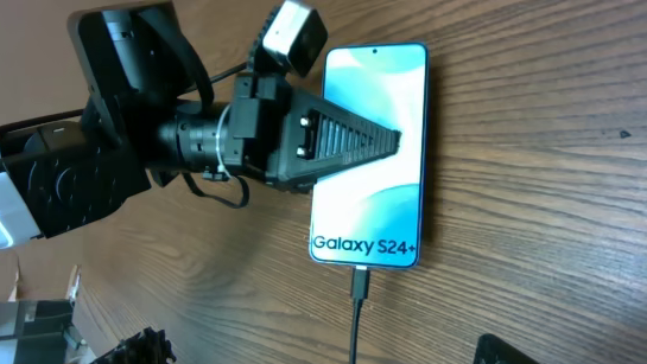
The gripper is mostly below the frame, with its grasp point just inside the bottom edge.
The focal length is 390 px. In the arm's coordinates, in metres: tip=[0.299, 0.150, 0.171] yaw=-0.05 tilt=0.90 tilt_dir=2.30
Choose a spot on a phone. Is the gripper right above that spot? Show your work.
Phone: pixel (369, 196)
Going straight down, the gripper lands at: (528, 307)
Offset right in the picture ≈ -0.081 m
Offset up in the picture ≈ 0.072 m
Picture right, in the arm's axes = (cos(yaw), sin(yaw)) = (cos(-0.05), sin(-0.05)) = (0.999, -0.050)
Picture up, in the arm's axes = (-sin(yaw), cos(yaw)) = (0.050, 0.999)
Move = offset right × picture right + offset up × picture up = -0.081 × (0.999, -0.050) + 0.072 × (0.050, 0.999) = (-0.077, 0.076) m
New position = tip + move = (0.299, 0.150) + (-0.077, 0.076) = (0.222, 0.226) m
Length of the move = √((-0.077)² + 0.076²) = 0.108 m
Lined up (within 0.02 m)? 0.108 ≥ 0.02, so no
